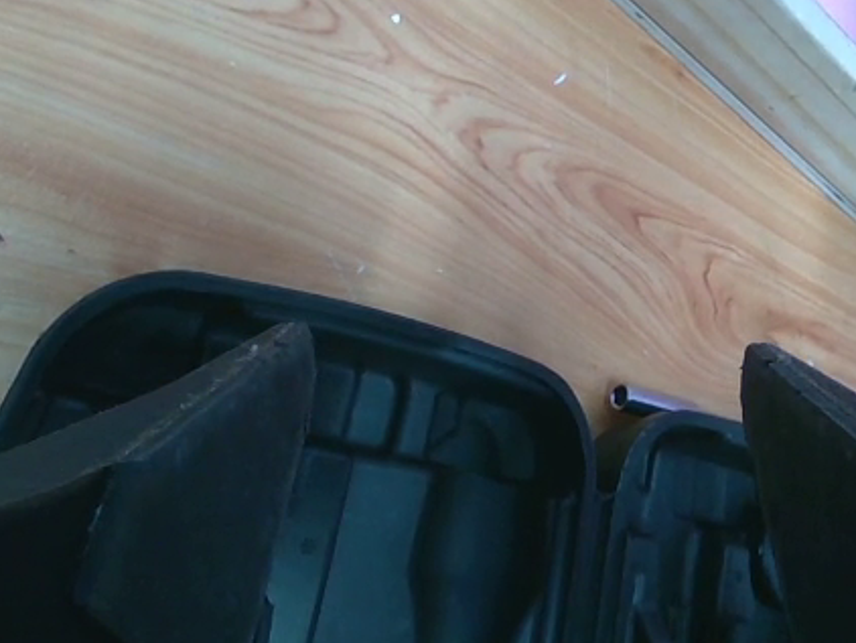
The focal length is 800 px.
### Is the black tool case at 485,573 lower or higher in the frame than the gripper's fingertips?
lower

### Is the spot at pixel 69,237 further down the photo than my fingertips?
no

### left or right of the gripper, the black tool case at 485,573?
left

